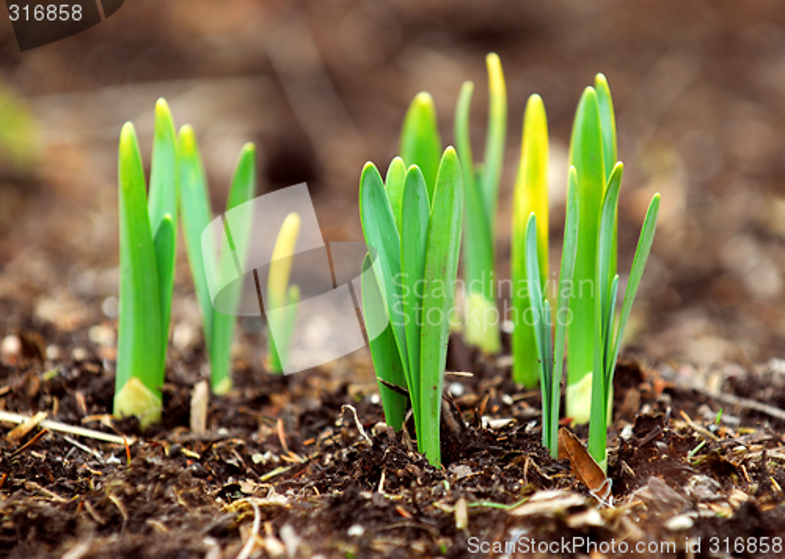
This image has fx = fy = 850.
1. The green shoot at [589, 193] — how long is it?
Somewhere around 10.0 centimetres.
